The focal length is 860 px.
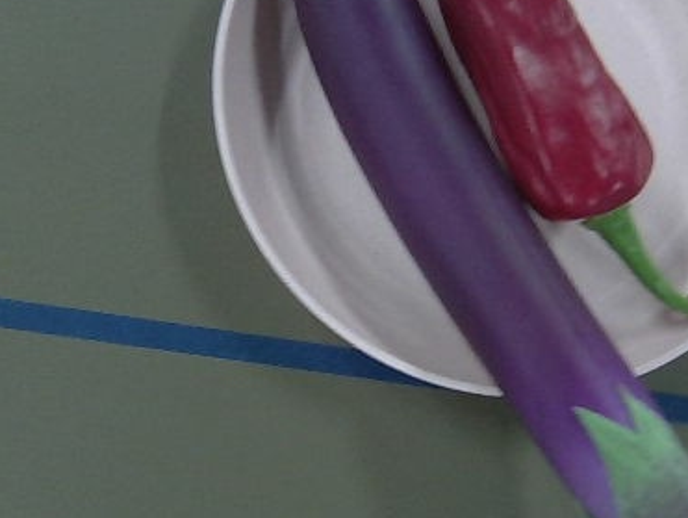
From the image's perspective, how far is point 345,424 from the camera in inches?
11.81

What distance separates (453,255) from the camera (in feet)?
0.85

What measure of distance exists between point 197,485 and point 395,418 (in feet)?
0.24

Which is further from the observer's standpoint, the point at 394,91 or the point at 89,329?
the point at 89,329

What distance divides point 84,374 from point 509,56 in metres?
0.18

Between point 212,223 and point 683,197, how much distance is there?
0.549 ft

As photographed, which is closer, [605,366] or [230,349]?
[605,366]

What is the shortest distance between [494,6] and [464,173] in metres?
0.05

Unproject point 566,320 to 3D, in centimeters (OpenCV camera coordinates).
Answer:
(6.5, 1.8, 24.9)

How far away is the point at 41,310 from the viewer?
30.3 centimetres

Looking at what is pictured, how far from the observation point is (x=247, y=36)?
11.41 inches

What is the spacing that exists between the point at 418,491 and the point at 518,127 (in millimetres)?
129

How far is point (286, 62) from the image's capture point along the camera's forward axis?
30.2 cm

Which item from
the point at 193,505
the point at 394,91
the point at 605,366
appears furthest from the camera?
the point at 193,505

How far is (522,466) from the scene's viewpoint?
0.30 meters

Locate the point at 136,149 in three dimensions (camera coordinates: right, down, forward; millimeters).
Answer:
(-73, -38, 308)

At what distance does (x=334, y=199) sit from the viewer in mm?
300

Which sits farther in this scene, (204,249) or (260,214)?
(204,249)

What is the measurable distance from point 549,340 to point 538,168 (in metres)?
0.05

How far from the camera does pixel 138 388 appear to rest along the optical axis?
30.1 cm

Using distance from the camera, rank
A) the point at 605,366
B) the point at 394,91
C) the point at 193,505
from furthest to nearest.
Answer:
the point at 193,505 > the point at 394,91 > the point at 605,366

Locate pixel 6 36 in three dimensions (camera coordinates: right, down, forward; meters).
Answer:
(-0.119, -0.079, 0.312)

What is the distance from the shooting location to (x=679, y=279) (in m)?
0.30
